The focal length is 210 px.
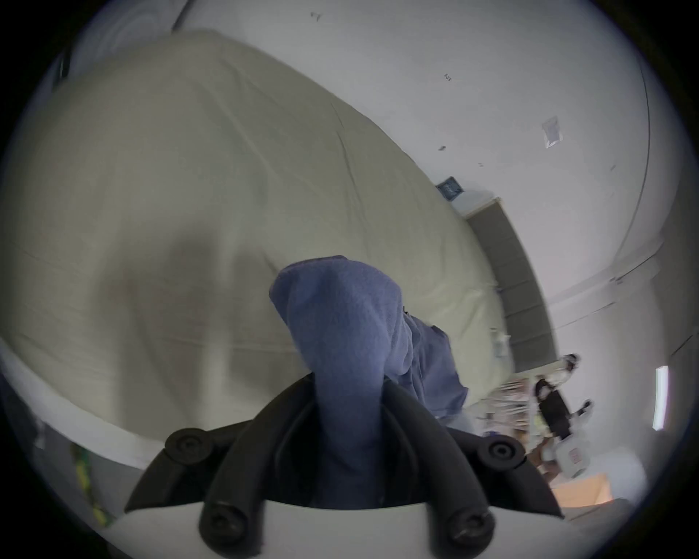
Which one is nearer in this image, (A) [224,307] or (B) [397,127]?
(A) [224,307]

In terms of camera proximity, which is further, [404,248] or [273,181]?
[404,248]

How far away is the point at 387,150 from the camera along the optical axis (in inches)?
27.36

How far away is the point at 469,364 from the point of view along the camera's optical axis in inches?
20.46

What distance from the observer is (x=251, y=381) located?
0.549ft

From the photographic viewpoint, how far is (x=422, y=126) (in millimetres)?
867

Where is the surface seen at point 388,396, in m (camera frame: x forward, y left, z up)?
(0.079, -0.016, -0.050)

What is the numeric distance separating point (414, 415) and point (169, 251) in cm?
23.4

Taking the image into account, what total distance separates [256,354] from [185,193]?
0.198 metres

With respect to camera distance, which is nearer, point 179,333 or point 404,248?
point 179,333

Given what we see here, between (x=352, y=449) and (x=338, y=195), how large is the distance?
1.204 feet

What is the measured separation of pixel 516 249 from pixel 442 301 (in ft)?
3.134

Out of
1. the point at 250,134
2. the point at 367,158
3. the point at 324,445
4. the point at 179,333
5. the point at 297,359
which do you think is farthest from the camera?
the point at 367,158

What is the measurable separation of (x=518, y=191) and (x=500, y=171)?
11.42 inches

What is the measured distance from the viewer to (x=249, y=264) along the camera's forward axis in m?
0.209

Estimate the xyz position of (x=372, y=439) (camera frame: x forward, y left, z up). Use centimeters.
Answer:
(6.9, -0.9, -6.6)

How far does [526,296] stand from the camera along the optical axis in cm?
88.3

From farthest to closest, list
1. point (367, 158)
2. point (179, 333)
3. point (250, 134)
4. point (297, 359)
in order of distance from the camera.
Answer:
point (367, 158) > point (250, 134) > point (297, 359) > point (179, 333)

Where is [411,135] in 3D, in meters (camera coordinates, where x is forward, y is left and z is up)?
(0.924, -0.341, 0.802)

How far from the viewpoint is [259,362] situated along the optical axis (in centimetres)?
18.0

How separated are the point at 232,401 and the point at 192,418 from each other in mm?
43

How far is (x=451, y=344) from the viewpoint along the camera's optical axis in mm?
469

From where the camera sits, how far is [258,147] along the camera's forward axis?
0.264 meters
